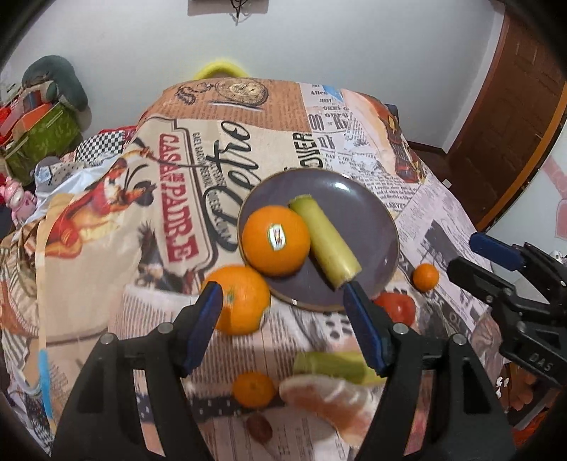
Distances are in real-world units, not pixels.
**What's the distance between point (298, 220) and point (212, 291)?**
It's about 12.2 cm.

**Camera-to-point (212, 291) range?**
Looks like 10.3 cm.

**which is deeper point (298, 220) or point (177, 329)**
It's point (298, 220).

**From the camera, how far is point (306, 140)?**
Roughly 40.5 cm from the viewpoint.

